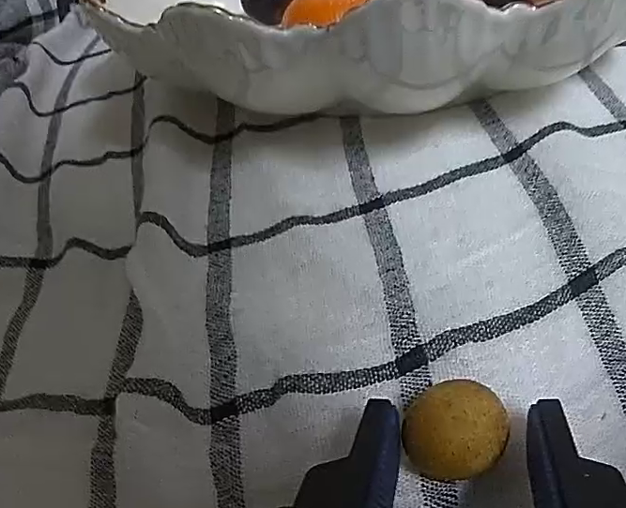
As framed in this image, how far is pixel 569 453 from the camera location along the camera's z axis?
0.091m

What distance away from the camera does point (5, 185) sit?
9.41 inches

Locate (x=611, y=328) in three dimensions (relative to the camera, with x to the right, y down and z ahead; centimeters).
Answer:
(7.8, 2.0, 13.6)

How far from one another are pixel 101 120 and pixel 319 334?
0.177 meters

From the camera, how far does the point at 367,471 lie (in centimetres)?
9.5

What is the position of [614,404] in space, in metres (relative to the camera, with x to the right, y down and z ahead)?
(0.071, 0.037, 0.122)

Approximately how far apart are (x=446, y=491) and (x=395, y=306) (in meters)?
0.055

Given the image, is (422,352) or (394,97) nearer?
(422,352)

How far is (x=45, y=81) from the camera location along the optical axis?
30.9cm

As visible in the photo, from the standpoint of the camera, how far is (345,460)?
0.100 meters

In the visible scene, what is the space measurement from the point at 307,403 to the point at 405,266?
5.0 cm

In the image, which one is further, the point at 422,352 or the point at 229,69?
the point at 229,69

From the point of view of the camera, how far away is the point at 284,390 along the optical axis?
0.477ft

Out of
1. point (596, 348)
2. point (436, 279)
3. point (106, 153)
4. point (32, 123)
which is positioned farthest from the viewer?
point (32, 123)

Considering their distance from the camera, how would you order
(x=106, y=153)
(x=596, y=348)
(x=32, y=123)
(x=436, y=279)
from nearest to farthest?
(x=596, y=348) → (x=436, y=279) → (x=106, y=153) → (x=32, y=123)

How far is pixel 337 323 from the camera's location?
0.157 meters

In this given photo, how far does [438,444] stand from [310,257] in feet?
0.257

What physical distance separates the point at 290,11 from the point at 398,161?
0.250 feet

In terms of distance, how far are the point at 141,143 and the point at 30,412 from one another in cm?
12.5

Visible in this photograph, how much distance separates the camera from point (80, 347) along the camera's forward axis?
0.566 ft

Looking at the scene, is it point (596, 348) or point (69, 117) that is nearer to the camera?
point (596, 348)

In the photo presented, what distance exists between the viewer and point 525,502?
0.370 feet

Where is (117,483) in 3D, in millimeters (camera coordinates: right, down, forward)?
(-54, 58, 137)
